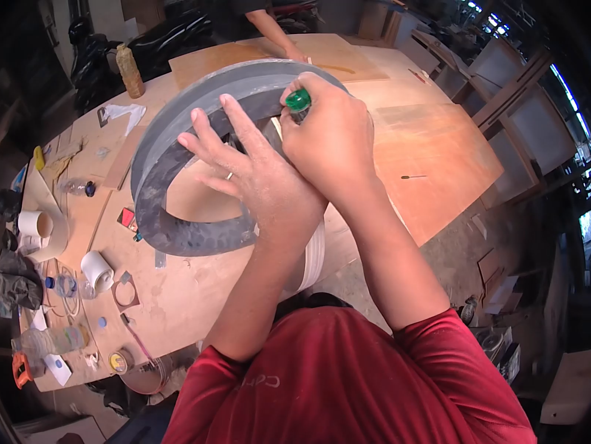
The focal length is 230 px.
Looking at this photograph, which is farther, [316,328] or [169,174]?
[316,328]

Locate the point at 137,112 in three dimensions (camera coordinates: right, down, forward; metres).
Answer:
(-0.687, -0.492, 0.734)

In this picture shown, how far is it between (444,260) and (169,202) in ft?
6.831

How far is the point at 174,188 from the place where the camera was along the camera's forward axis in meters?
0.668

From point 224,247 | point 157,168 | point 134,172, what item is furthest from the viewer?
point 224,247

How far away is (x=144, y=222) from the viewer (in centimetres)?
30.2

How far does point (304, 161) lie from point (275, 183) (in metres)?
0.038

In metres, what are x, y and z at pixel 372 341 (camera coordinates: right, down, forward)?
(0.103, 0.156, 0.257)

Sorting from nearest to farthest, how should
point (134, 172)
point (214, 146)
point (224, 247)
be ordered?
1. point (214, 146)
2. point (134, 172)
3. point (224, 247)

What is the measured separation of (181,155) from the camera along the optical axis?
236mm

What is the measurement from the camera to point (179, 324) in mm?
550

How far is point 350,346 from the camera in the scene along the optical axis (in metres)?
0.264

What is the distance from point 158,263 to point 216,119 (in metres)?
0.550

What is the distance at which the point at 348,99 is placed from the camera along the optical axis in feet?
0.569

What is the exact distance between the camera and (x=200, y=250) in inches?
19.99

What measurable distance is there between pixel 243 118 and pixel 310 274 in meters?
0.231

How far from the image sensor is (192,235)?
507mm

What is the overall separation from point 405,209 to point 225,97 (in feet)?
2.381

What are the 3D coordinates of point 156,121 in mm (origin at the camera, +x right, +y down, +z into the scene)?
(-181, -135, 238)

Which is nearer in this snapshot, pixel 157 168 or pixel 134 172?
pixel 157 168

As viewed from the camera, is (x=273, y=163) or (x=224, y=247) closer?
(x=273, y=163)

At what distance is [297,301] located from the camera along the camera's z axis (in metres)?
1.398

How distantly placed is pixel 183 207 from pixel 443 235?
1981 millimetres
